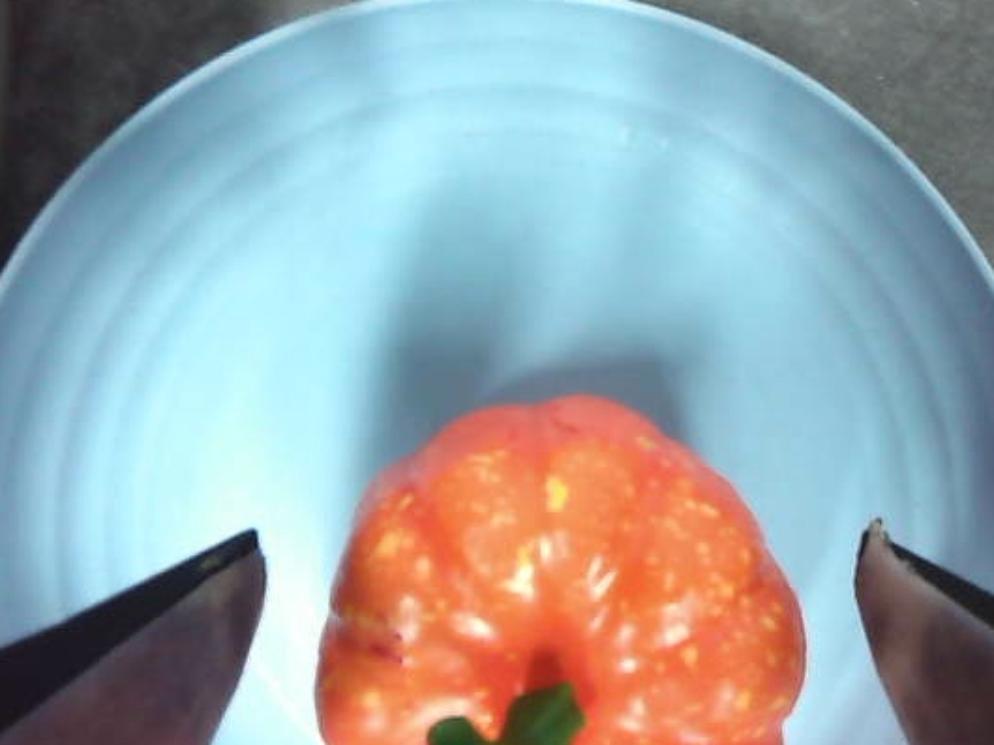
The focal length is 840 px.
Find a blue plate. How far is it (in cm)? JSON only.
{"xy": [512, 186], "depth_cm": 17.2}
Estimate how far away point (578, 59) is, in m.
0.158
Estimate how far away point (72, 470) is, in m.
0.167
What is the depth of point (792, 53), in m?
0.177
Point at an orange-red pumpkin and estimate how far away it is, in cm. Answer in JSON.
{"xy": [561, 618], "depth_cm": 12.0}
